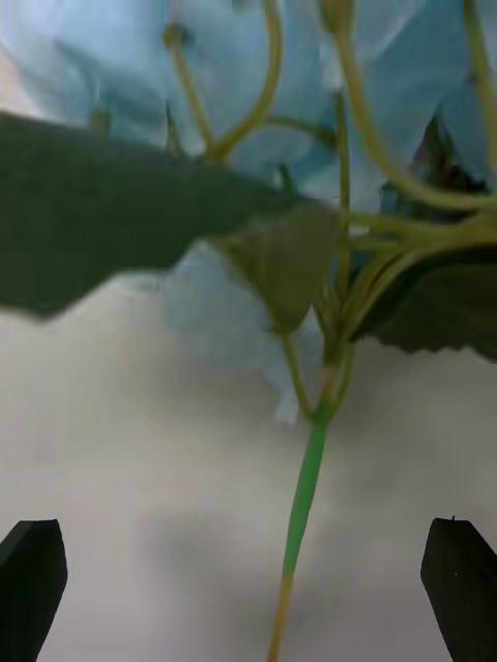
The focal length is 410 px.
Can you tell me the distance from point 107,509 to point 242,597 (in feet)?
0.188

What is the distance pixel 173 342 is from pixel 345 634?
4.56 inches

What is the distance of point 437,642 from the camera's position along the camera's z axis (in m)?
0.132

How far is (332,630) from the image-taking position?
13.7 centimetres

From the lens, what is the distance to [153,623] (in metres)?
0.145

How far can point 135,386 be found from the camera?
14.5 centimetres

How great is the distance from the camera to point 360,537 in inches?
5.33

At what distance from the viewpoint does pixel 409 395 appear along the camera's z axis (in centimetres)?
13.3

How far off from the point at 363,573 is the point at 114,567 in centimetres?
8.9

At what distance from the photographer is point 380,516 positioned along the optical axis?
13.5 cm

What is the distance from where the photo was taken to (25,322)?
0.151 meters

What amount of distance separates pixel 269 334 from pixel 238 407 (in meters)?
0.027

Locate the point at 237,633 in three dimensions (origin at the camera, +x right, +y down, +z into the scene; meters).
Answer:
(-0.003, 0.107, 0.141)

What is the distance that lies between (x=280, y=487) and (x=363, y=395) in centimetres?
4.3

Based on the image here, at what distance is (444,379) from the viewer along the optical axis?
132 millimetres

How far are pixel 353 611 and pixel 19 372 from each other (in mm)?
146

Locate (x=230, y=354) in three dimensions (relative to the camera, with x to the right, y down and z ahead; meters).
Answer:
(-0.005, 0.008, 0.141)

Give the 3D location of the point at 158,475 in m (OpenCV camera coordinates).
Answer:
(-0.031, 0.052, 0.145)
